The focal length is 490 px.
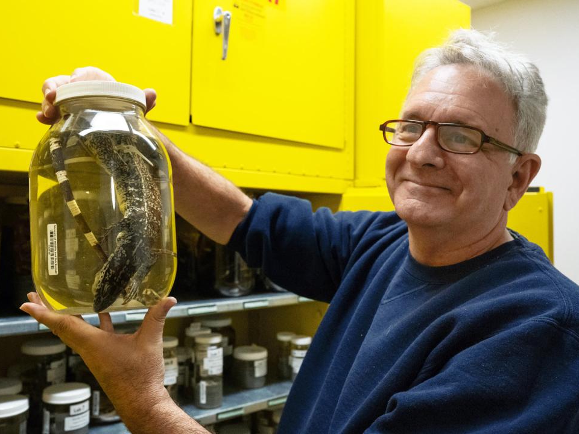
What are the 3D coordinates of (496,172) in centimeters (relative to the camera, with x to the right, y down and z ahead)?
(44, -9, 104)

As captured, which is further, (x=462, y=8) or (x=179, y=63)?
(x=462, y=8)

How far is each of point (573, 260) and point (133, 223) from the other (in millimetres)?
3301

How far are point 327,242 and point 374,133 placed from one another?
2.56 ft

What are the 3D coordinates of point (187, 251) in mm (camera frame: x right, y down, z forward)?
(-392, 133, 1880)

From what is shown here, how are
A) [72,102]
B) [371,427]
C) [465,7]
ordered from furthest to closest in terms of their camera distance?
1. [465,7]
2. [371,427]
3. [72,102]

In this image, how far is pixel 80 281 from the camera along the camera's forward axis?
67 centimetres

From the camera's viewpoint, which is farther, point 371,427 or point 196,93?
point 196,93

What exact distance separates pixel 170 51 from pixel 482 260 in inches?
42.4

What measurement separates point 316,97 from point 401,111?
82 cm

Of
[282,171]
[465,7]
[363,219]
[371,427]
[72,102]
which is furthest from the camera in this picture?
[465,7]

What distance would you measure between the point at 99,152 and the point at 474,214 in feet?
2.43

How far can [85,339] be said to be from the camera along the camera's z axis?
73 centimetres

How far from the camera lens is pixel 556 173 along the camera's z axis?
3.31 meters

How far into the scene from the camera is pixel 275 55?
1.77m

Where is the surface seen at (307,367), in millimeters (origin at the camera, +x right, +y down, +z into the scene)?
(45, 378, 1235)

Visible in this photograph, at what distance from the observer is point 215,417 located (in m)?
1.66

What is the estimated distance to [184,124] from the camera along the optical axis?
1.53 m

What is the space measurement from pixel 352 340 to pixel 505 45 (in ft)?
2.44

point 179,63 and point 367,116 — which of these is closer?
point 179,63

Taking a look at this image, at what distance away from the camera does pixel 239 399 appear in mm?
1775

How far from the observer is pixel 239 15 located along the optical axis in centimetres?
166

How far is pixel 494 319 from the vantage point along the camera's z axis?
86 cm
